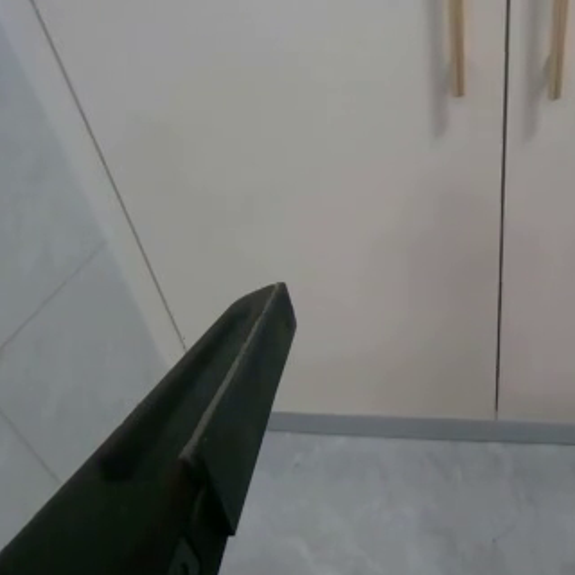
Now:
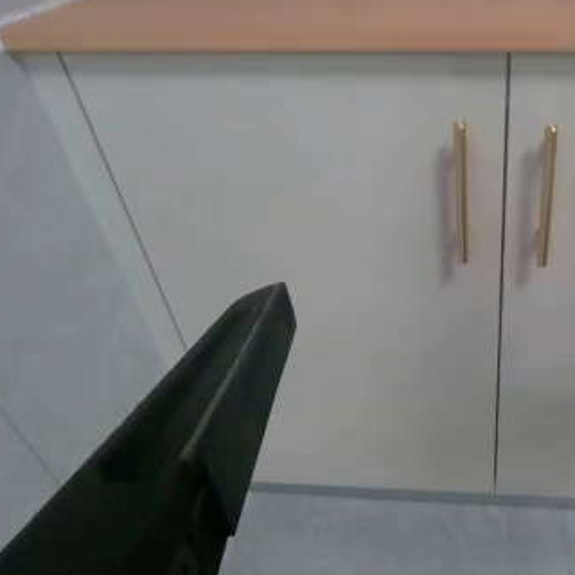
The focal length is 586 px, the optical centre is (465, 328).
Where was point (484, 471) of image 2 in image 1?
[483, 397]
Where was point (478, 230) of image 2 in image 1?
[478, 60]
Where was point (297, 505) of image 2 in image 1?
[276, 442]
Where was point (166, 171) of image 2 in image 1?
out of view
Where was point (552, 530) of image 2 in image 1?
[561, 469]
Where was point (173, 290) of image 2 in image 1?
[122, 153]
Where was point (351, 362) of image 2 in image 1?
[331, 248]
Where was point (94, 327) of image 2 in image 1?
[22, 185]
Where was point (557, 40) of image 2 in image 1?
out of view
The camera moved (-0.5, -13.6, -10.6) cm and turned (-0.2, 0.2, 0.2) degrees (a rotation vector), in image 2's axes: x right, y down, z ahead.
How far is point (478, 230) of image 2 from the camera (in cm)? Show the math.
In image 1: (478, 60)
Lens distortion: small
Corrected for the turn = (478, 60) rotated by (0.2, -0.2, -0.2) degrees = (475, 58)
Disparity in y = 58 - 230 = -172 px
Pixels from centre = 58 - 328 = -270 px
Depth = (focal length × move down - pixels from centre × move ahead) / disparity = (586 × (-13.6) - (-270) × (-10.6)) / (-172) = (-7969.6 - 2862) / (-172) = -10831.6 / (-172) = 63.0 cm
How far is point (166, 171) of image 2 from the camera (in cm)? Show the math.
In image 1: out of view, so can't triangulate
Depth ≈ 59.8 cm
